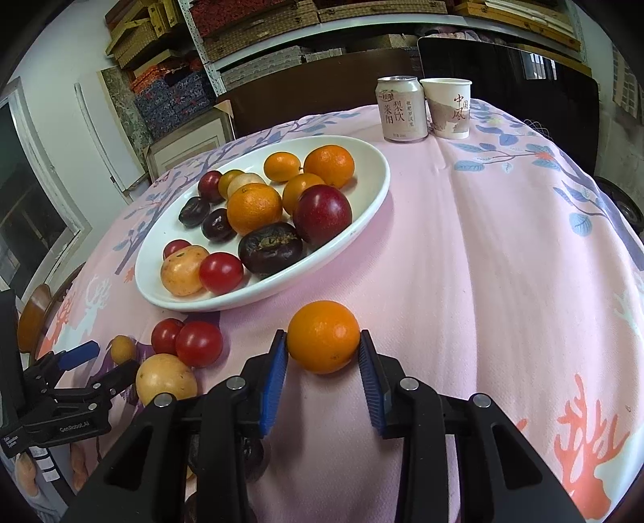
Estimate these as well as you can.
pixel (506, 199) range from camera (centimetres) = 16.0
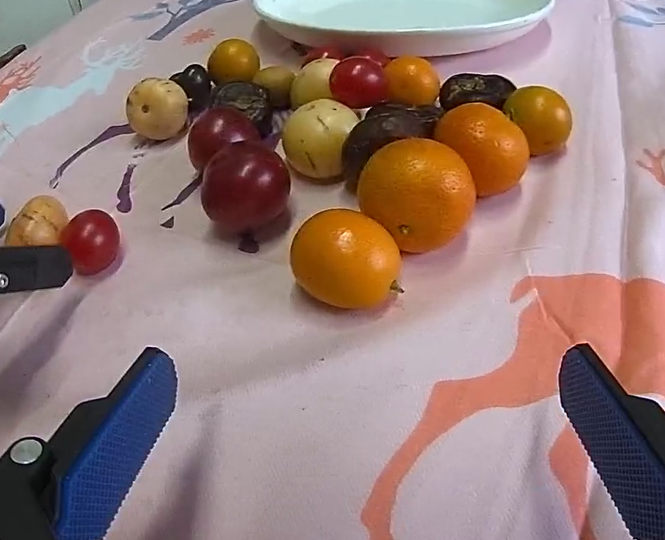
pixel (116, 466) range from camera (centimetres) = 8.4
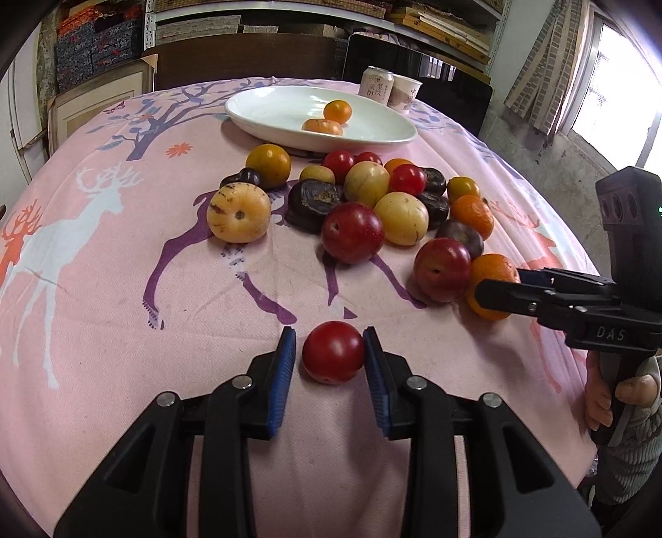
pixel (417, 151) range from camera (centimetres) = 32.6
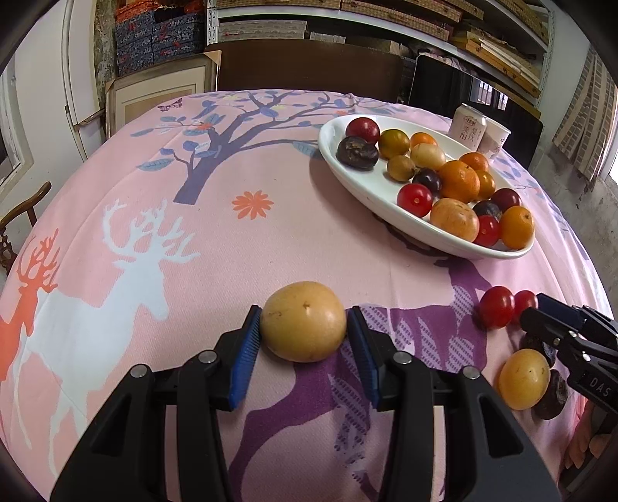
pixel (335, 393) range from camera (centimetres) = 10.4
